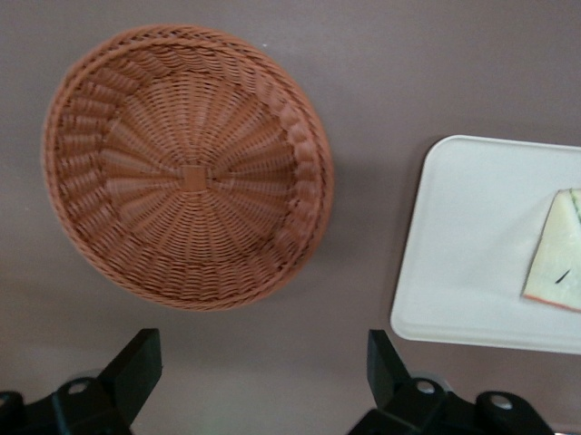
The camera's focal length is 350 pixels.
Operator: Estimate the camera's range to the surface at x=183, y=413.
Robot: around 528 millimeters
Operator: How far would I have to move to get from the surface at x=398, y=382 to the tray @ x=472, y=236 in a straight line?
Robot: around 365 millimeters
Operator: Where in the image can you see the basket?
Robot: x=185, y=168
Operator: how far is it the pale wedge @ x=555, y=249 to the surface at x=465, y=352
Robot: around 178 millimeters
